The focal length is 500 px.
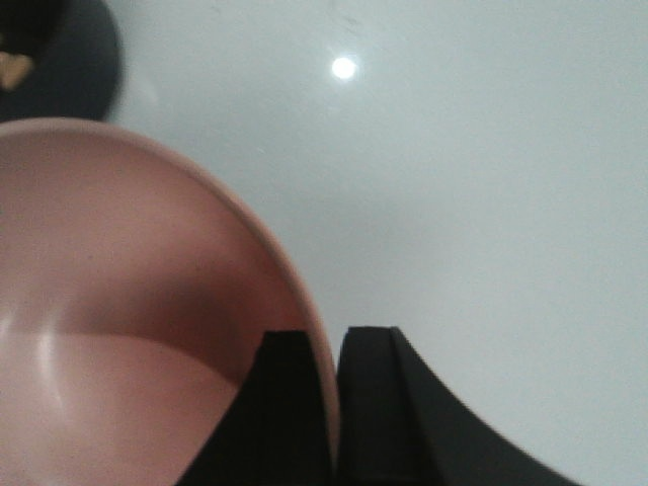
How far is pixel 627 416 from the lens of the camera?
0.285 metres

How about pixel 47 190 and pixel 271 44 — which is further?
pixel 271 44

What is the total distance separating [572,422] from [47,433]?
264 mm

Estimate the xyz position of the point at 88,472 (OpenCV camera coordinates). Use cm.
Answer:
(-6.8, 7.1, 14.8)

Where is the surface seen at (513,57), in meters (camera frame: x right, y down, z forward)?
(0.127, -0.115, 0.333)

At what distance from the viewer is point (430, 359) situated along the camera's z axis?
284 millimetres

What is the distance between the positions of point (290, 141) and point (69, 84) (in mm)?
126

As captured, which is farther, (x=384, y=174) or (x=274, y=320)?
(x=384, y=174)

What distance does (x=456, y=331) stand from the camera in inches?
11.32

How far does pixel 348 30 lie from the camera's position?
0.335 metres

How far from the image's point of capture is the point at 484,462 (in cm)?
7.0

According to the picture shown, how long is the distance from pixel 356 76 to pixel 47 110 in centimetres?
18.2

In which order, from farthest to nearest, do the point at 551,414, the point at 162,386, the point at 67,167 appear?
the point at 551,414 → the point at 162,386 → the point at 67,167

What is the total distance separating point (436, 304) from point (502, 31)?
0.625 feet

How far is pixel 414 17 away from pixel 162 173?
266 mm

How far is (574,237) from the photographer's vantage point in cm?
30.6

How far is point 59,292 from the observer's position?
0.491 ft

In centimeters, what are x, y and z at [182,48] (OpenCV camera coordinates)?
(-9.1, -12.0, 33.0)

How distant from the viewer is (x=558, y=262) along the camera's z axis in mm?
301

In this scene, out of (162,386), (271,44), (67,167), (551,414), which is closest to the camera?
(67,167)

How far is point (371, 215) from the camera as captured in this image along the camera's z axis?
298 millimetres

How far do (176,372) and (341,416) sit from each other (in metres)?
0.079
